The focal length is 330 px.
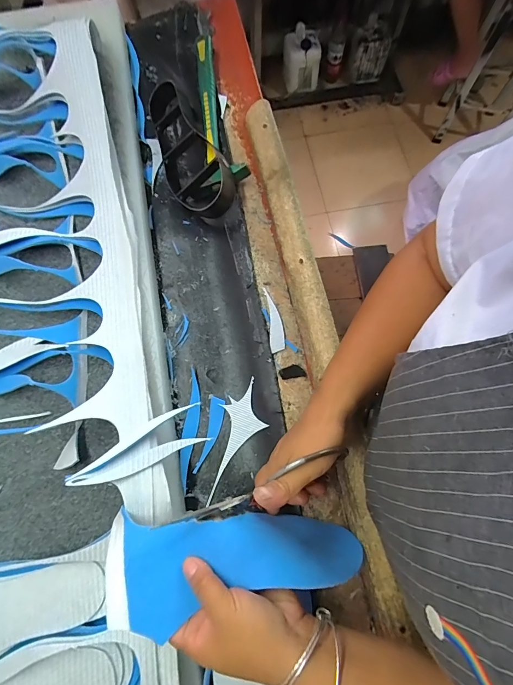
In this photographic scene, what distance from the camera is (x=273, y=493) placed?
0.890ft

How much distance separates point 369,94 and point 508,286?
208.7 cm

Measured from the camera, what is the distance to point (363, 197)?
1920mm

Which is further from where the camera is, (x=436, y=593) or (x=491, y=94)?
(x=491, y=94)

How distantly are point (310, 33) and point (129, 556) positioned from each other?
5.998ft

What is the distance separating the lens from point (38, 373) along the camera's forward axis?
42.9 centimetres

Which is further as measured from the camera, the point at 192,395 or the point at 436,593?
the point at 192,395

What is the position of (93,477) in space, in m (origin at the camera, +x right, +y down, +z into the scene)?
(-0.163, 0.136, 0.331)

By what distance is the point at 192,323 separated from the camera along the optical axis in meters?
0.476

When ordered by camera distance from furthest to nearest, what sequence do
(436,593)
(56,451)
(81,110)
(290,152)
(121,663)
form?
(290,152) > (81,110) > (56,451) > (121,663) > (436,593)

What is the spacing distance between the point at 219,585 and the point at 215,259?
15.62 inches

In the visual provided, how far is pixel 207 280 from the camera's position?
1.612 ft

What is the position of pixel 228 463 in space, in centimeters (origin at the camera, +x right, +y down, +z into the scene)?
(-3.6, 15.7, 42.7)

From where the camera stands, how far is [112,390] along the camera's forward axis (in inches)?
15.28

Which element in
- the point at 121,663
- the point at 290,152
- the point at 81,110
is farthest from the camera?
the point at 290,152

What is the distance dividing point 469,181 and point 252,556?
375 mm

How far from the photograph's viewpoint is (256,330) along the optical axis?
1.491 ft

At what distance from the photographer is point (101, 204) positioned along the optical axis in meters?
0.455

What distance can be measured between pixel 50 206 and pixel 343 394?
1.559 ft

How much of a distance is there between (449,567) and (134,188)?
1.866 ft

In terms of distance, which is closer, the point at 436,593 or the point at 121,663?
the point at 436,593

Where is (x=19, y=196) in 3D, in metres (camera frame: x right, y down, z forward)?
(-0.347, -0.213, 0.492)

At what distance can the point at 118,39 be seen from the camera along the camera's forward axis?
1.843ft
